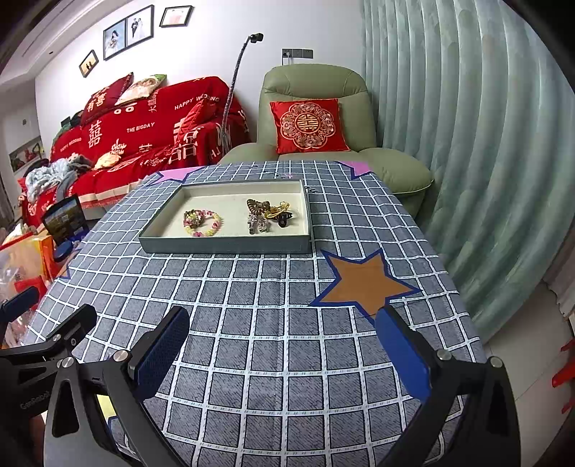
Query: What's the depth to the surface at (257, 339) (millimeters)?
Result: 230 millimeters.
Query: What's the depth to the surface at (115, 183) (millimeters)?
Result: 1105 millimeters.
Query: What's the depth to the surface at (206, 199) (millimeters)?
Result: 484 millimeters.
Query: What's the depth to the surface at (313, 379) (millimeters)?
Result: 191 millimeters.
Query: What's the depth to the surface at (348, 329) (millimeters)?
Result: 236 millimeters.
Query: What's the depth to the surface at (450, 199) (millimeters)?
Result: 706 millimeters.
